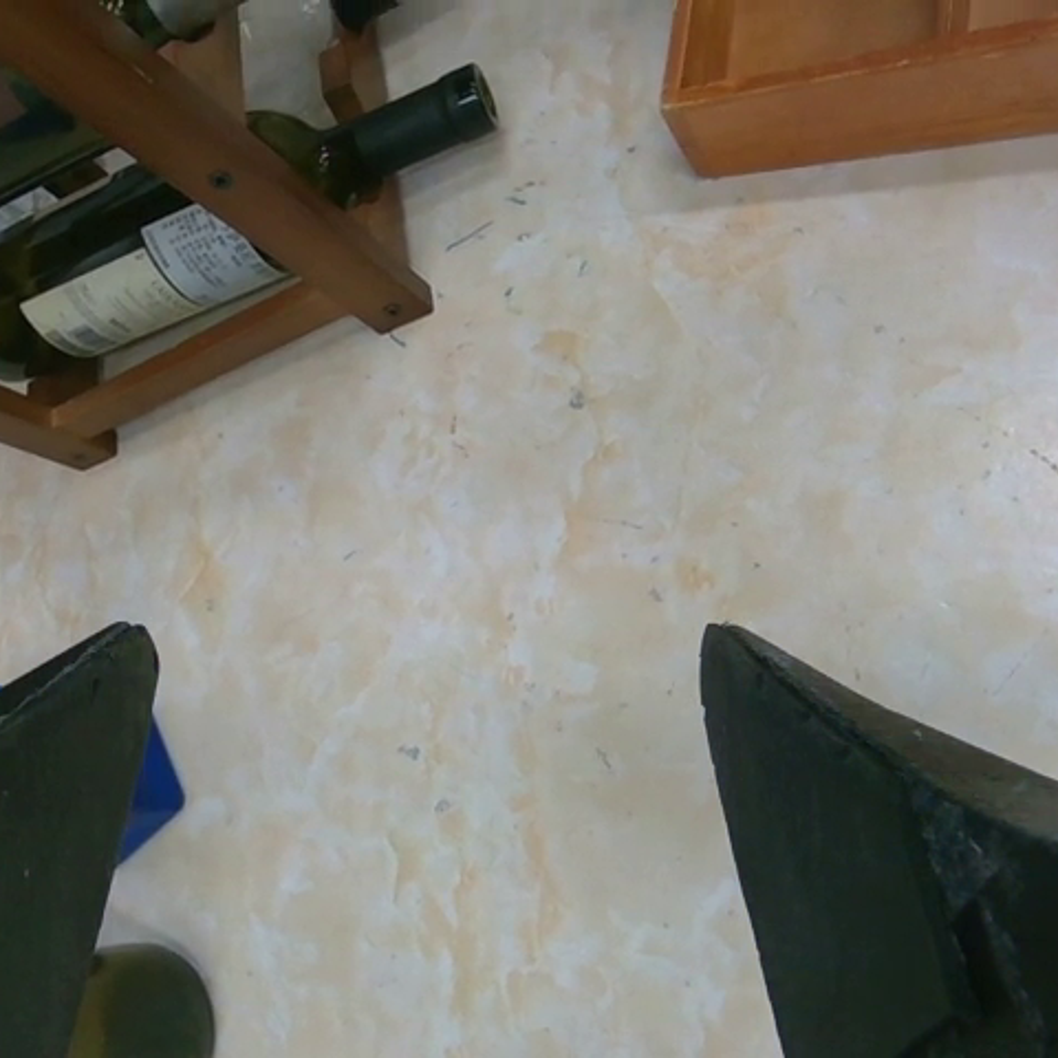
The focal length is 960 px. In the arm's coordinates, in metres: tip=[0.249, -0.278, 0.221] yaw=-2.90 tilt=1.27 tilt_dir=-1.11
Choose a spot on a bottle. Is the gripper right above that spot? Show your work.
Bottle: pixel (124, 263)
Where the gripper would land: (782, 758)
Error right in the image ≈ -0.245 m
Error up in the image ≈ 0.228 m
Image right, in the arm's axes = (cos(yaw), sin(yaw)) = (cos(-2.90), sin(-2.90)) = (-0.971, -0.239)
Image up, in the arm's axes = (-sin(yaw), cos(yaw)) = (0.239, -0.971)
Move = error right × image right + error up × image up = -0.245 × (-0.971, -0.239) + 0.228 × (0.239, -0.971) = (0.292, -0.163) m
Target = tip + move = (0.249, -0.278) + (0.292, -0.163) = (0.541, -0.441) m
Distance to move = √(0.292² + (-0.163)²) = 0.334 m
Lined up (within 0.02 m)? 0.334 ≥ 0.02, so no
